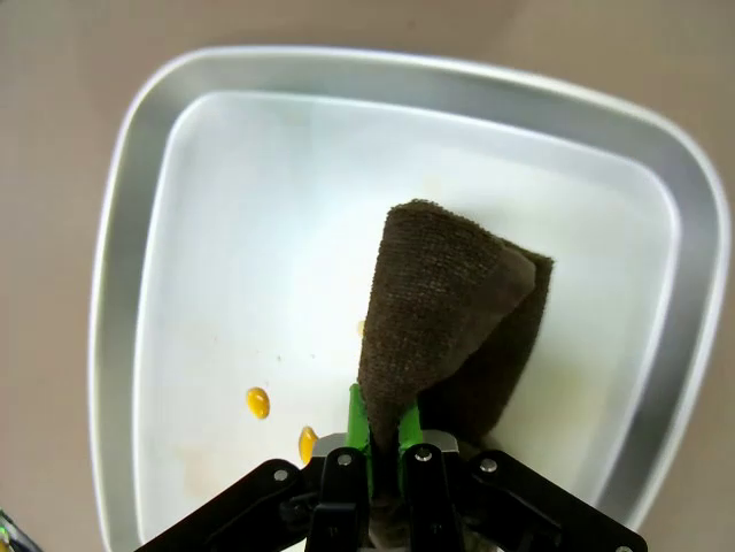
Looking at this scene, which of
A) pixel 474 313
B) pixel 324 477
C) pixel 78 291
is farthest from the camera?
pixel 78 291

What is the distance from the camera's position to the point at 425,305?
0.123 metres

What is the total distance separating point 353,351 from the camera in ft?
0.632

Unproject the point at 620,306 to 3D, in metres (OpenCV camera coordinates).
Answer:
(0.114, 0.010, 0.165)

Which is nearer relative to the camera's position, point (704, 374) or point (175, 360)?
point (704, 374)

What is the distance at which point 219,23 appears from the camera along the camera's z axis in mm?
199

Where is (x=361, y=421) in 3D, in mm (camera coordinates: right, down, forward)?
(-2, 43, 128)

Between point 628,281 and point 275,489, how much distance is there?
16.5 cm

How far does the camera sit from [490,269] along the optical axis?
0.125 m

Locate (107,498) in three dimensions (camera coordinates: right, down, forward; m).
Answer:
(-0.169, 0.138, 0.209)

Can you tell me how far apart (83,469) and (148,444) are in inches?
3.84

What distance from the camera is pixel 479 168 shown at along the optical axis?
0.576ft

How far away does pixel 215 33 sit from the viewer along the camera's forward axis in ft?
0.658

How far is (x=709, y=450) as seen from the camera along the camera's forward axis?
0.156 metres

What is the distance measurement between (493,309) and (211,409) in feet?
0.525

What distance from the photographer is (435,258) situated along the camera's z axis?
0.406ft

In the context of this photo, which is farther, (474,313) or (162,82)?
(162,82)

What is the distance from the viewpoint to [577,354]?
171mm

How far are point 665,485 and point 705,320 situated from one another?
0.299ft

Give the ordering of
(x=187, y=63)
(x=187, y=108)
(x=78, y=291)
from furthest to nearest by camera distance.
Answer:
(x=78, y=291)
(x=187, y=108)
(x=187, y=63)

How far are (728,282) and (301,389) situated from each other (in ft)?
0.728

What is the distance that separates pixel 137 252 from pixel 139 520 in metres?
0.186

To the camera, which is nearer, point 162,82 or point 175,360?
point 162,82
